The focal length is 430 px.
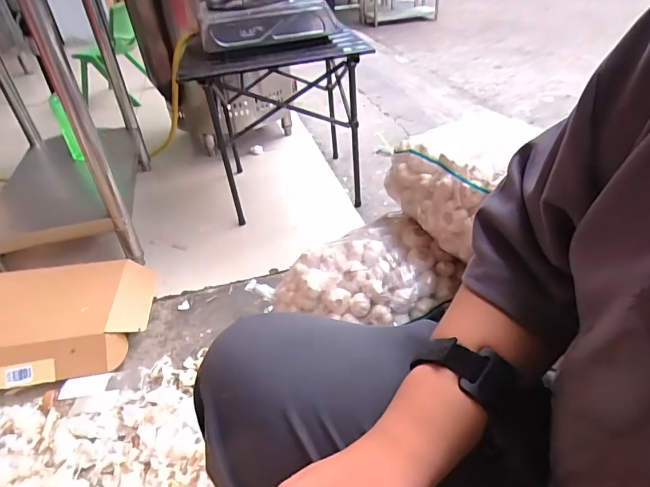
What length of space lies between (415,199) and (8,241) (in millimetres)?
1045

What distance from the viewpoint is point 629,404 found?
185 millimetres

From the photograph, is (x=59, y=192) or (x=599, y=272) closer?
(x=599, y=272)

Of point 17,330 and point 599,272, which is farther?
point 17,330

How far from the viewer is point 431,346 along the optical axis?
0.311 m

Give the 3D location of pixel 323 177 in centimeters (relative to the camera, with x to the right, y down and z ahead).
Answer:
(-0.6, -26.1, 171.6)

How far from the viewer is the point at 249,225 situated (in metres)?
1.391

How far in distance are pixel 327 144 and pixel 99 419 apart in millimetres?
1296

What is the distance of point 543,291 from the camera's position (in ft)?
1.015

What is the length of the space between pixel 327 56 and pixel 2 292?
99.2cm

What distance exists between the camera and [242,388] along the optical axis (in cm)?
35.4

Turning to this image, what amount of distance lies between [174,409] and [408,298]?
507mm

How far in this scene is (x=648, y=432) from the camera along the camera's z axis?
0.179m

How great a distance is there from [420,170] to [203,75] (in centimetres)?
63.3

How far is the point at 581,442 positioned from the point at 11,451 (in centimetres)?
94.1

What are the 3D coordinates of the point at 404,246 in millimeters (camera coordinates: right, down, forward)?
(162, 5, 886)

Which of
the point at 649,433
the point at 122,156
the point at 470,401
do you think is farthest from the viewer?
the point at 122,156

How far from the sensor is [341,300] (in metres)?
0.821

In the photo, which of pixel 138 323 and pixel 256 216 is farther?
pixel 256 216

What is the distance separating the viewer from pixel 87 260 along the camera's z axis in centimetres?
119.8

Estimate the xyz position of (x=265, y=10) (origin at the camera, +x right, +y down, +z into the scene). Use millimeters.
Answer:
(-157, -611, 1138)

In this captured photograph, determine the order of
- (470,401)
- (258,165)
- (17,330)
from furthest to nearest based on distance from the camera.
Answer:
1. (258,165)
2. (17,330)
3. (470,401)

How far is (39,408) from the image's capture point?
0.875 metres
